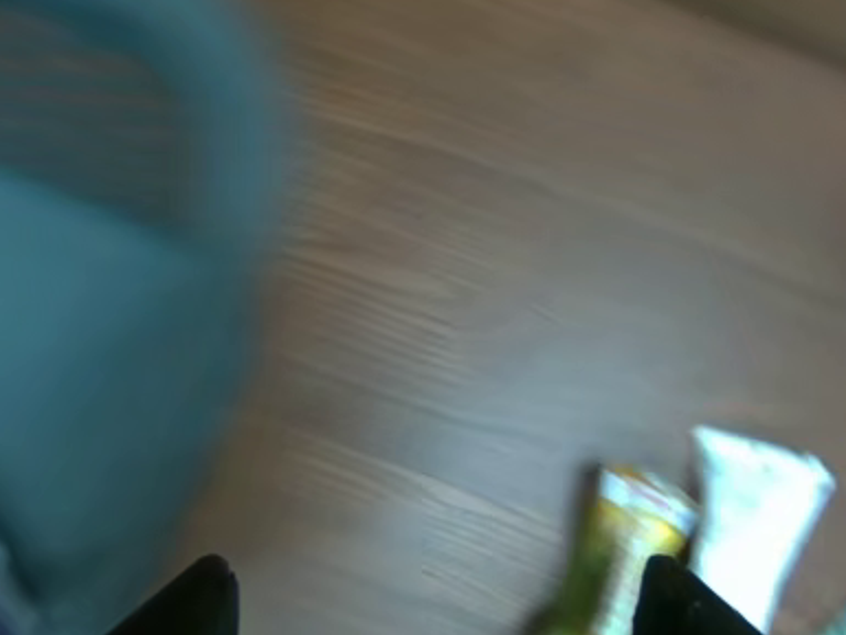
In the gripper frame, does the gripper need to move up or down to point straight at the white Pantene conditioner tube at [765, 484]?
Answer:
down
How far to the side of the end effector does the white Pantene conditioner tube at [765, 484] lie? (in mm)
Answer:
right: 212 mm
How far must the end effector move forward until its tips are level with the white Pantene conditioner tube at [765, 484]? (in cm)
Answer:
28.7 cm
